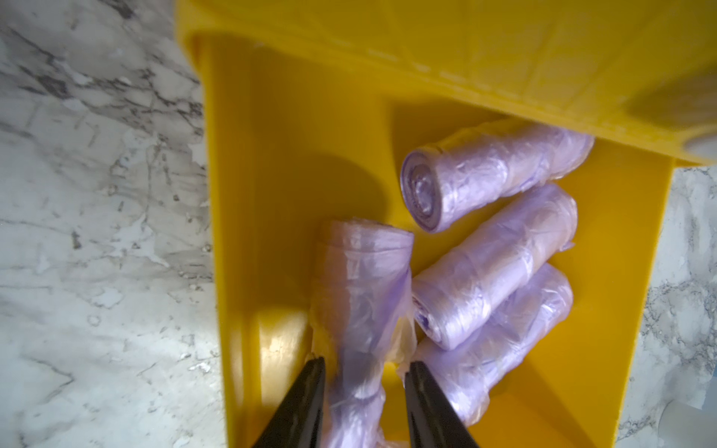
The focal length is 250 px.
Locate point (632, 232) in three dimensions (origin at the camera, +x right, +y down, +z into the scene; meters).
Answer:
(0.136, 0.001, 0.126)

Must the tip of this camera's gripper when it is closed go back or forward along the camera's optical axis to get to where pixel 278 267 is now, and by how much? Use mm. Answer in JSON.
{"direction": "forward", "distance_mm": 19}

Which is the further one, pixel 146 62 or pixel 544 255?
pixel 544 255

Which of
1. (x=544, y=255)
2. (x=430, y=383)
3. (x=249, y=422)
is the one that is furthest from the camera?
(x=544, y=255)

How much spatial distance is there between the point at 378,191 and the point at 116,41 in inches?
4.34

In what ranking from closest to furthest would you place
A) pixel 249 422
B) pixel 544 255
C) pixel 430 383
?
pixel 430 383
pixel 249 422
pixel 544 255

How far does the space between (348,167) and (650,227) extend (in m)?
0.147

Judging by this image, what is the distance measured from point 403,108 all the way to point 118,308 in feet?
0.473

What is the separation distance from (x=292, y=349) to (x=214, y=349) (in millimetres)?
34

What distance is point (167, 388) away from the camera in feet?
0.353

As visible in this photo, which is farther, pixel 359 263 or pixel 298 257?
pixel 298 257

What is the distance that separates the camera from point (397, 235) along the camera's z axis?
0.321 ft

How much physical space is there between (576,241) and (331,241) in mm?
146

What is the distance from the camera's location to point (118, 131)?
3.61 inches

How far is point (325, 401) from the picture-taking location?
0.091 m

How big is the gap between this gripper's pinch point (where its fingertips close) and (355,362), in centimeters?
0.8

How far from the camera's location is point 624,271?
0.421 ft

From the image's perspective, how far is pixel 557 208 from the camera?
5.31 inches

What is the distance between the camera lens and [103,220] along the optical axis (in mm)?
93

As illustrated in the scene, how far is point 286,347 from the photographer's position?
0.122m

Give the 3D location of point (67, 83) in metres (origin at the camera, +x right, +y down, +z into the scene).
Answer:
(-0.100, -0.046, 0.085)

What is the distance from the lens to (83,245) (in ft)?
0.301

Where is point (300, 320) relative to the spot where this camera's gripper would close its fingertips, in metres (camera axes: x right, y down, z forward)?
(-0.030, -0.009, 0.026)

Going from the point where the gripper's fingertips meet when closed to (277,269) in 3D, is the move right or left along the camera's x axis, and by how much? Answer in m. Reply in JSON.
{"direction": "left", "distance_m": 0.039}

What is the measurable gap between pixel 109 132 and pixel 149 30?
3.8cm

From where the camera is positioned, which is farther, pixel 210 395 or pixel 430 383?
pixel 210 395

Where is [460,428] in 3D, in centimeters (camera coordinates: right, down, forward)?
(2.4, 4.5, 6.0)
